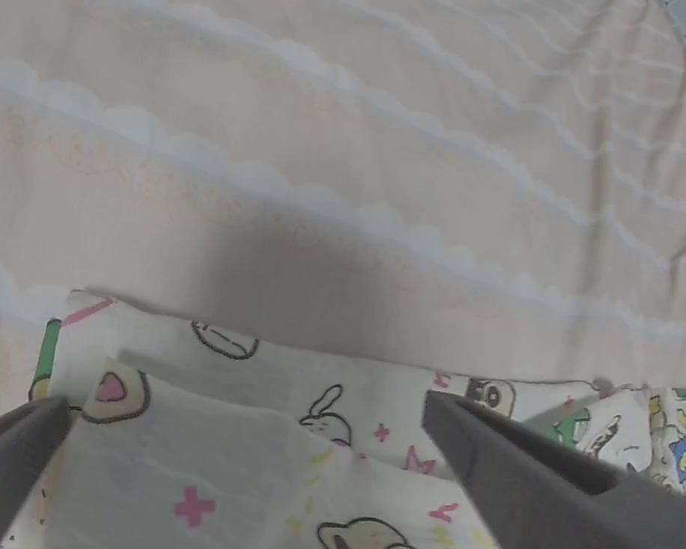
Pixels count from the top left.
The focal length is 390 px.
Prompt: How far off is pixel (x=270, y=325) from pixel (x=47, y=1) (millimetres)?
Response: Approximately 178 millimeters.

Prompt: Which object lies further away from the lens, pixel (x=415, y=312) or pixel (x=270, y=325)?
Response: Pixel (x=415, y=312).

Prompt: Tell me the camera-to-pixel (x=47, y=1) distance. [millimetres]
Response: Approximately 115 millimeters.

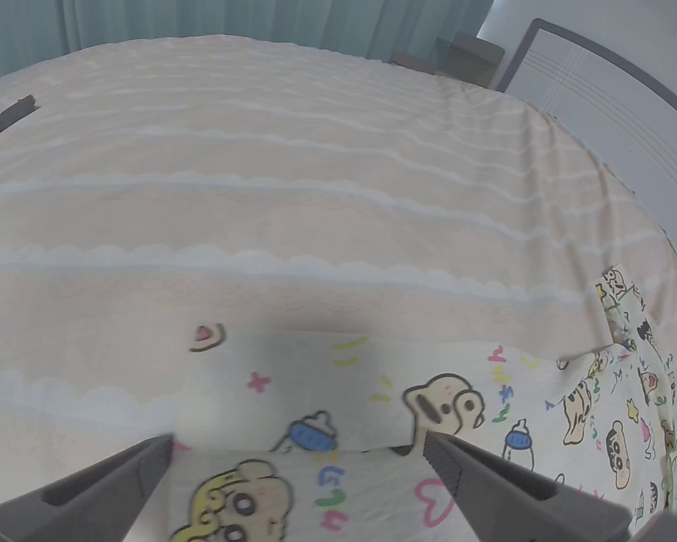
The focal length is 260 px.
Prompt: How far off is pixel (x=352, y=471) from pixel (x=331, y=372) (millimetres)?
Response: Approximately 42 millimeters.

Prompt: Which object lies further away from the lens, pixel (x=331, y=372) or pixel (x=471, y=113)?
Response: Pixel (x=471, y=113).

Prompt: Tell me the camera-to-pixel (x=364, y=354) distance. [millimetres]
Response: Approximately 120 millimeters.

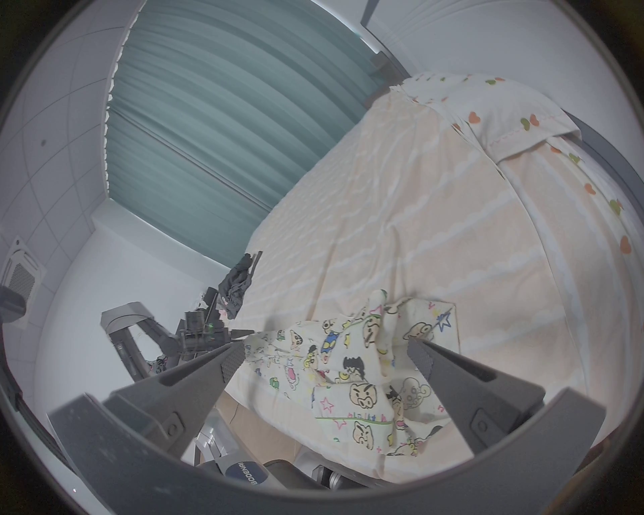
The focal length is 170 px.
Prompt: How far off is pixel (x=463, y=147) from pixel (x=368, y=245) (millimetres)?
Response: Approximately 254 millimeters.

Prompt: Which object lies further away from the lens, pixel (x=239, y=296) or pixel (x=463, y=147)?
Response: Pixel (x=239, y=296).

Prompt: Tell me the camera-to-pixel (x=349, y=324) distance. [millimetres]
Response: Approximately 268 millimeters.

